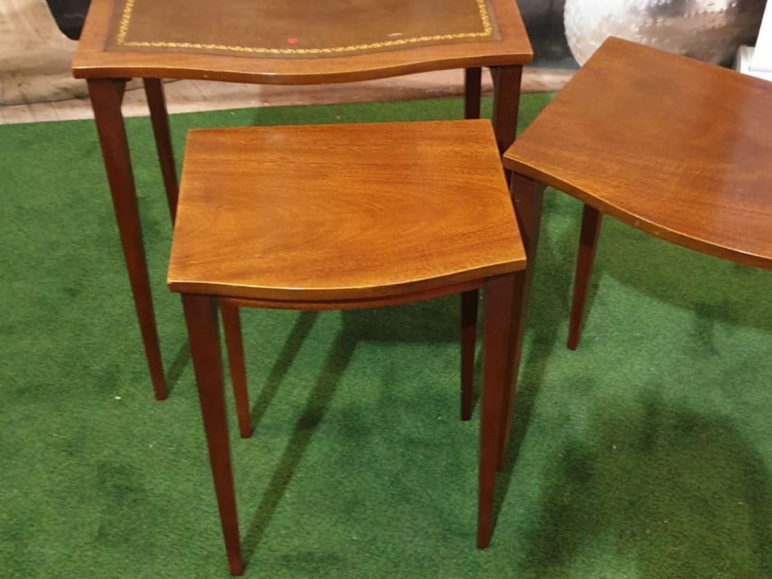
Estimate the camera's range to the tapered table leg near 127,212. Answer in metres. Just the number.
1.59
